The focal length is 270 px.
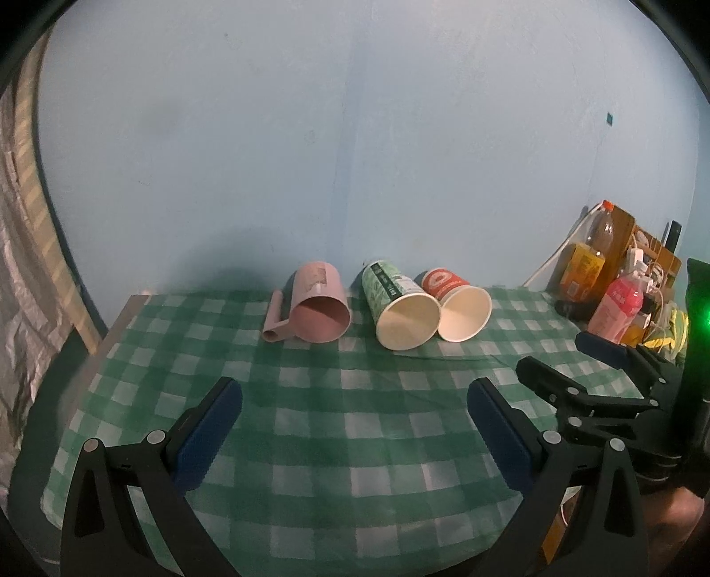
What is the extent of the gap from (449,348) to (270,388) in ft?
0.799

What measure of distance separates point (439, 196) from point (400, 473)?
373mm

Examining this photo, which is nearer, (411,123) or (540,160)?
(411,123)

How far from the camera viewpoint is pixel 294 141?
30.4cm

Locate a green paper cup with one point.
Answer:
(400, 306)

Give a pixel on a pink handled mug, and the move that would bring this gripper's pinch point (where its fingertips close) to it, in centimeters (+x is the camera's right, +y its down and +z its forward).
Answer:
(315, 306), offset (-5.0, -2.5, 23.4)

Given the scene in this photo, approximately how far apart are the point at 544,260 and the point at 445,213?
303mm

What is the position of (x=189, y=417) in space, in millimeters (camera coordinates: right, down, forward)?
(-55, 40, 74)

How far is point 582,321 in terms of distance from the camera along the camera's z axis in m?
0.449

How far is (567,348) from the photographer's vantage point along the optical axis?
38.5cm

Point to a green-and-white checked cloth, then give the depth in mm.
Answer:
(355, 444), 239 mm

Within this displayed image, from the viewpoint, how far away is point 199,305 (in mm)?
372

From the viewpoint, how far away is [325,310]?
36.3cm

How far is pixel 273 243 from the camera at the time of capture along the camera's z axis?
0.383 metres

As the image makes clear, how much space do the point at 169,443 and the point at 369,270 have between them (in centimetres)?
36.9

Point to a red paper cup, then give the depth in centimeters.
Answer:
[459,306], 41.4 centimeters

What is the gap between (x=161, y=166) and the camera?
0.275 m

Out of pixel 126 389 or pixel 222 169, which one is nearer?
pixel 126 389

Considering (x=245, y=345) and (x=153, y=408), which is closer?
(x=153, y=408)

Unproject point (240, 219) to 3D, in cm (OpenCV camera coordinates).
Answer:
(-15.8, -11.3, 35.2)

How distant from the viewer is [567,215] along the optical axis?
436 mm
